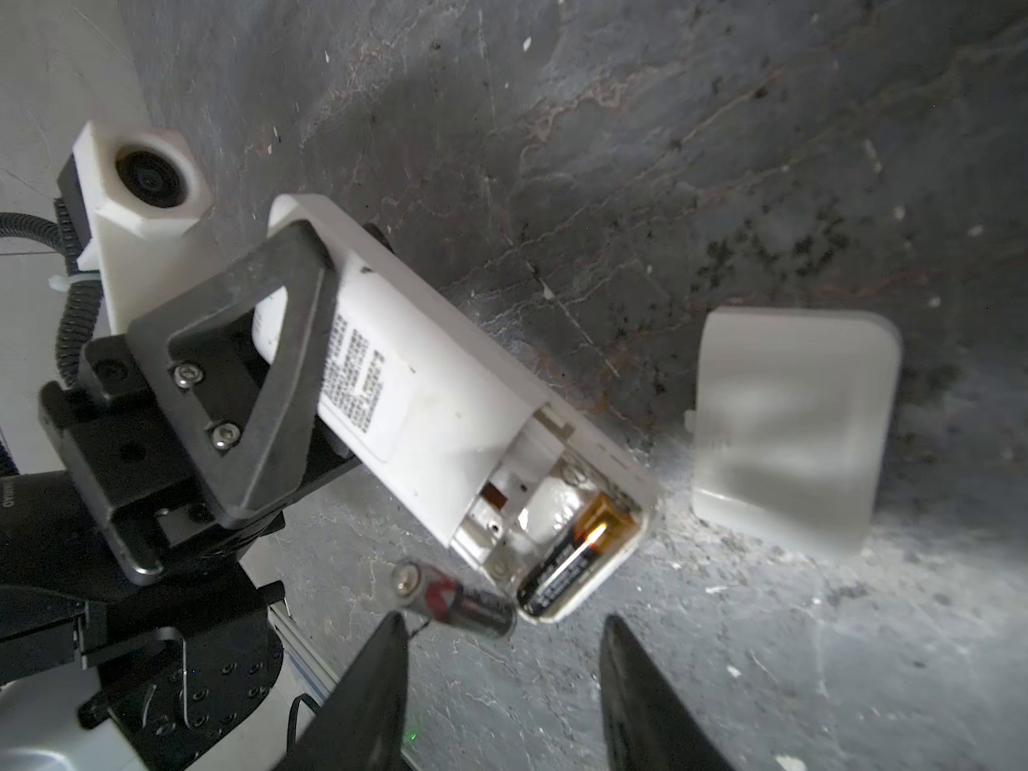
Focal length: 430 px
Before I go further, how long is the small white squarish cover? No need to be exact. Write numbers in words.
five centimetres

depth of the small white squarish cover
No need to be exact. Write numbers in words.
nine centimetres

